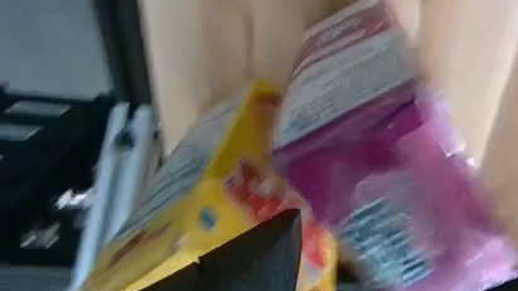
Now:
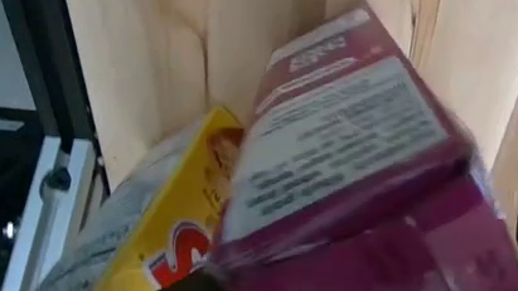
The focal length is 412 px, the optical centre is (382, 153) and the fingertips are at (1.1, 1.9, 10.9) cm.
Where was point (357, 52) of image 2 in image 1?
[367, 26]
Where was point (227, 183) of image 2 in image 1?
[270, 129]
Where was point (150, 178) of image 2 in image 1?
[210, 130]
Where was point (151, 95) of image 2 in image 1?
[204, 66]
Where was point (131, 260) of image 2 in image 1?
[214, 176]
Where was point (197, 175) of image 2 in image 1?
[249, 124]
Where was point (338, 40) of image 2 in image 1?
[354, 19]
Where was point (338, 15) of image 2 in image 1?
out of view
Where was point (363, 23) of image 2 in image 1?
[375, 4]
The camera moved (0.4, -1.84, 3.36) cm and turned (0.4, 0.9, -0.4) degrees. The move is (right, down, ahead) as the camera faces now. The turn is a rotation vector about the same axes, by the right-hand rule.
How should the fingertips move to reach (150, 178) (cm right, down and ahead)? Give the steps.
Match in image 1: (210, 130)
Lens distortion: small
With the camera's turn undone = (210, 130) rotated by (-0.4, -0.9, 0.4) degrees = (203, 132)
Disparity in x = 203 - 150 = 53 px
Pixels from centre = 203 - 382 = -179 px
Depth = (focal length · move right - pixels from centre · move ahead) / disparity = (412 · 0.4 - (-179) · 3.36) / 53 = (164.8 - (-601.44)) / 53 = 766.24 / 53 = 14.5 cm
Right of the camera = (x - centre x) · depth / focal length = (150 - 382) · 14.5 / 412 = -8.2 cm
Down from the camera = (y - centre y) · depth / focal length = (178 - 153) · 14.5 / 412 = 0.9 cm
Offset = (right, down, depth) - fingertips = (-8.2, 0.9, 14.5) - (1.1, 1.9, 10.9) = (-9.3, -1.0, 3.6) cm
Between the fingers? no
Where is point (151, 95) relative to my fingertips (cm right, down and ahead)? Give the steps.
Match in image 1: (204, 66)
Lens distortion: small
With the camera's turn undone = (204, 66) rotated by (-0.4, -0.9, 0.4) degrees = (197, 67)
Disparity in x = 197 - 151 = 46 px
Pixels from centre = 197 - 382 = -185 px
Depth = (focal length · move right - pixels from centre · move ahead) / disparity = (412 · 0.4 - (-185) · 3.36) / 46 = (164.8 - (-621.6)) / 46 = 786.4 / 46 = 17.1 cm
Right of the camera = (x - centre x) · depth / focal length = (151 - 382) · 17.1 / 412 = -9.6 cm
Down from the camera = (y - centre y) · depth / focal length = (95 - 153) · 17.1 / 412 = -2.4 cm
Offset = (right, down, depth) - fingertips = (-9.6, -2.4, 17.1) - (1.1, 1.9, 10.9) = (-10.7, -4.3, 6.2) cm
Between the fingers? no
